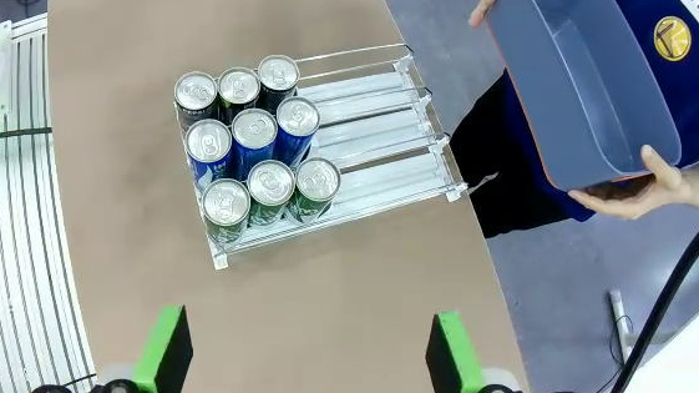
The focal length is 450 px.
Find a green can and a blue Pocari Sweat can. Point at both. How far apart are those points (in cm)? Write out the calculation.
Green can: at (226, 197), depth: about 46.8 cm
Blue Pocari Sweat can: at (207, 137), depth: about 48.4 cm
Difference across the image: about 7.0 cm
Depth difference = 48.4 - 46.8 = 1.6 cm
Distance = sqrt(difference across the image^2 + depth difference^2) = sqrt(7.0^2 + 1.6^2) = 7.2 cm
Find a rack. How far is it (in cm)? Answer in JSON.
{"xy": [379, 134], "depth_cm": 66.9}
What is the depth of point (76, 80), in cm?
62.9
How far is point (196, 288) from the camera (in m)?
0.572
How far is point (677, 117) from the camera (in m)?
0.424
